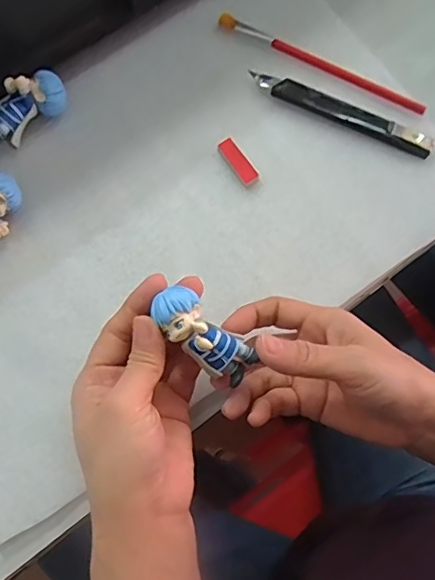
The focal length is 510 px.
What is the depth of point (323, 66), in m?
0.38
